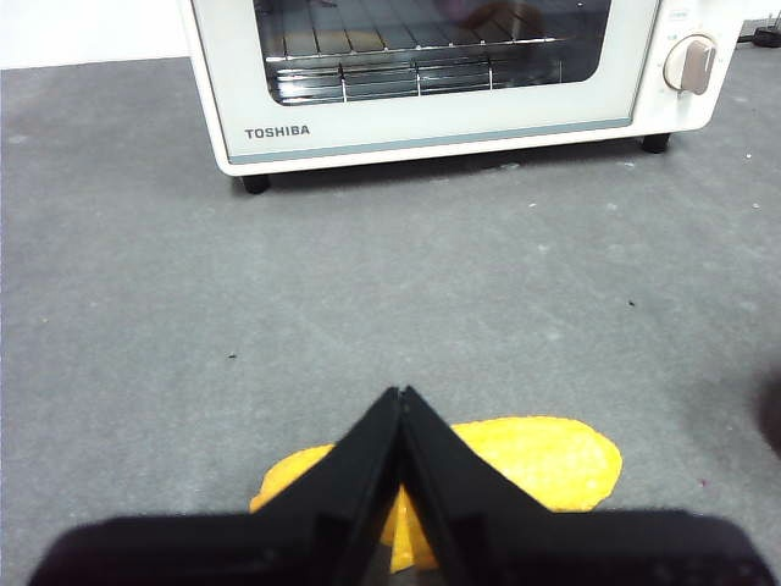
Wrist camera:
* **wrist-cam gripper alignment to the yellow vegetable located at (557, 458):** right: 2.1in, down: 2.0in
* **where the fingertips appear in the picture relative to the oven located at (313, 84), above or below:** below
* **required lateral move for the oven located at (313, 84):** left
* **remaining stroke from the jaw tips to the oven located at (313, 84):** 10.9in
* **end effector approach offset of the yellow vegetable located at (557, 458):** 2.3in
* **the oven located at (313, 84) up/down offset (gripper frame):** up: 2.8in
